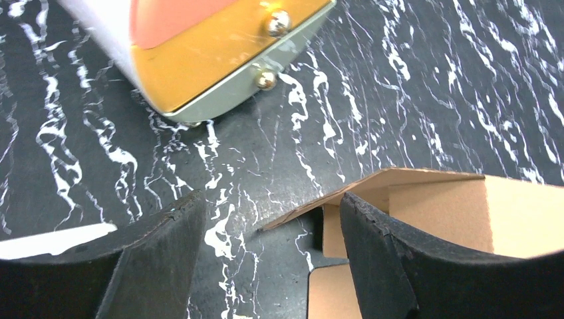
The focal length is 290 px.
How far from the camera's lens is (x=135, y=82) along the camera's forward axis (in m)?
0.201

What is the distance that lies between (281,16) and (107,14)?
12.3 centimetres

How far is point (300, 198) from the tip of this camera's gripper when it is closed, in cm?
19.0

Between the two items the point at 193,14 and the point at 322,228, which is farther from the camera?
the point at 322,228

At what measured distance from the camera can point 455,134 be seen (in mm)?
401

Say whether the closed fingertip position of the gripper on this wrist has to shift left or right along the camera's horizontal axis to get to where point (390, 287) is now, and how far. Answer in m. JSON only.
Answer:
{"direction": "right", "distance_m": 0.036}

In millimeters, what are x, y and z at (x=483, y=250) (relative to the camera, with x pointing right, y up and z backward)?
(119, -51, -164)

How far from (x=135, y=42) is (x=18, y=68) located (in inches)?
10.32

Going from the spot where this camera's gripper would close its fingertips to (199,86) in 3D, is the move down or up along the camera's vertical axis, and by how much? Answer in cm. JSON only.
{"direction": "up", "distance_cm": 7.9}

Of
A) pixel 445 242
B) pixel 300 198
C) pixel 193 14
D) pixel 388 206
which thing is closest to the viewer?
pixel 445 242

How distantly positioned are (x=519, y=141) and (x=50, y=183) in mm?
607

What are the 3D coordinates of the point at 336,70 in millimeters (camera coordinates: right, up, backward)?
(82, 127, -395)

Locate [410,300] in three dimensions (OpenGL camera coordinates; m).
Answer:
(0.034, -0.035, -0.072)

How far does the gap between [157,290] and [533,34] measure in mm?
677

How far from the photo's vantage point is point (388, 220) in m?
0.101

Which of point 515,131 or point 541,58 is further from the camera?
point 541,58

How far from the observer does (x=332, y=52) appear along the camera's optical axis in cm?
40.2

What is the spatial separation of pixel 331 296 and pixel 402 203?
0.164 metres

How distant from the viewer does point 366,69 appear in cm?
40.5

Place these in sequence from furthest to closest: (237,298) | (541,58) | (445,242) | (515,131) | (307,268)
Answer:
(541,58), (515,131), (307,268), (237,298), (445,242)

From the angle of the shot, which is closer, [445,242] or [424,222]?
[445,242]

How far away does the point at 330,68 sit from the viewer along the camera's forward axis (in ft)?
1.293

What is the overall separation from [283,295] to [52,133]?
301 millimetres

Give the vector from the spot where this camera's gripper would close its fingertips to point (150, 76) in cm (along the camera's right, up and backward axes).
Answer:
(-8.0, 7.4, -3.7)

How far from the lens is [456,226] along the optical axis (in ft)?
0.577

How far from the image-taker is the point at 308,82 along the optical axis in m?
0.381

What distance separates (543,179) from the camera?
407 mm
